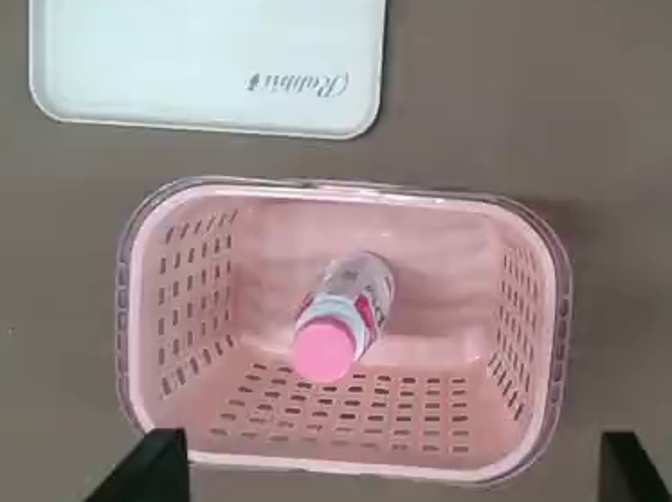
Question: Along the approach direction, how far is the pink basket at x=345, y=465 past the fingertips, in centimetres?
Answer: 30.6 cm

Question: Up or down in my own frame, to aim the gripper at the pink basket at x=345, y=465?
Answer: down

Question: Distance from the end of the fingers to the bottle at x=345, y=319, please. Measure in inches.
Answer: 11.7 in

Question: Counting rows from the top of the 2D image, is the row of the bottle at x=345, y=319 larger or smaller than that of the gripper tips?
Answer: smaller

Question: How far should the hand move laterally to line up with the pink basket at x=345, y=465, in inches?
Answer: 2.3 in to the left

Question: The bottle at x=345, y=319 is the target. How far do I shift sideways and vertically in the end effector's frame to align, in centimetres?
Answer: 5.5 cm to the left / 5.3 cm down

